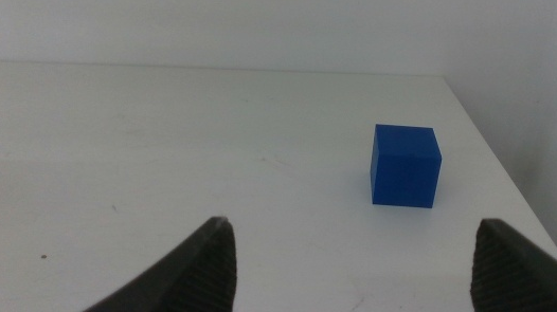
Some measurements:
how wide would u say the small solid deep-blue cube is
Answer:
5.2 centimetres
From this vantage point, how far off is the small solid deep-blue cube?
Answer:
37.1 centimetres
